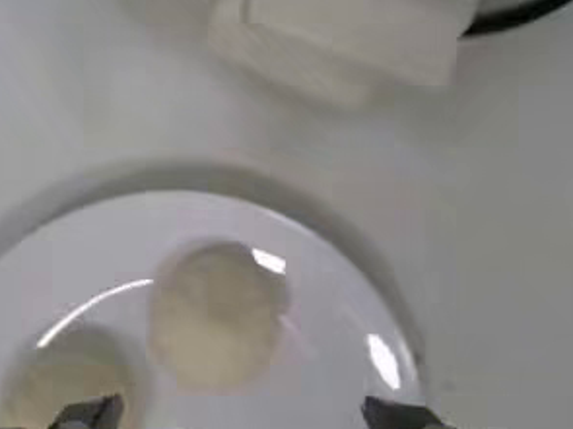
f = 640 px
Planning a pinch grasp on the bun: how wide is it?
8.5 centimeters
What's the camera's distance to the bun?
39.8 centimeters
